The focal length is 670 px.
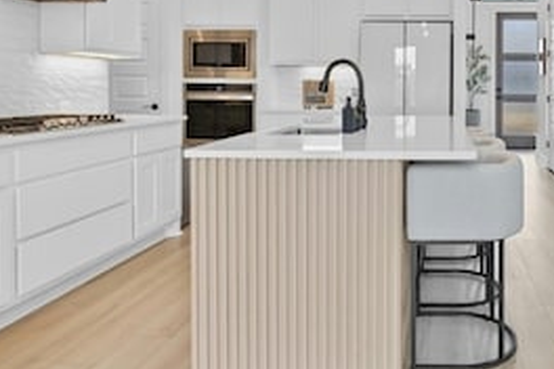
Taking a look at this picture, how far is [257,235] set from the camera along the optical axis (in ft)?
8.49

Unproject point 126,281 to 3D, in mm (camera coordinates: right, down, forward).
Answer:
(-789, 512, 4073)

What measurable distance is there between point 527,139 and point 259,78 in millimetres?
6269

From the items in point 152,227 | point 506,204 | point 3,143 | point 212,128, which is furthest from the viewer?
point 212,128

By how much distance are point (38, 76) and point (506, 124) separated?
8221 millimetres

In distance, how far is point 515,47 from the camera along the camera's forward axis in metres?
10.4

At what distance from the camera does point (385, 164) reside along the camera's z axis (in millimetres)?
2441

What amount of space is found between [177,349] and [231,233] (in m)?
0.72

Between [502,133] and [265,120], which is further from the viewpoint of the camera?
[502,133]

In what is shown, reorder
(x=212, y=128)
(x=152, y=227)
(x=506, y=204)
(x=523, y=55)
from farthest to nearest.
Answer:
(x=523, y=55) → (x=212, y=128) → (x=152, y=227) → (x=506, y=204)

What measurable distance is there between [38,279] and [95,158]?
73cm

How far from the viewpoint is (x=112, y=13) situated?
451 centimetres

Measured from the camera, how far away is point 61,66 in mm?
4589

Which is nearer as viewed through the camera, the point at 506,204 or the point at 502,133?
the point at 506,204

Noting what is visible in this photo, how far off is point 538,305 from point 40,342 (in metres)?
2.28

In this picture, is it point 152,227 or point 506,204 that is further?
point 152,227

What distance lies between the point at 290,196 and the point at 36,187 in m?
1.46

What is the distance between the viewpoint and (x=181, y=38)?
237 inches

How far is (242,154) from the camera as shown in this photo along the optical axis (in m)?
2.44

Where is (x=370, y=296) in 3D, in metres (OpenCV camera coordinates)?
(0.35, 0.41, 2.52)

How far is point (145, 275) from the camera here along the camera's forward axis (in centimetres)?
417

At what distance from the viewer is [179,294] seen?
149 inches

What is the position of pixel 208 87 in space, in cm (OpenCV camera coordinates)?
(-58, -87, 607)
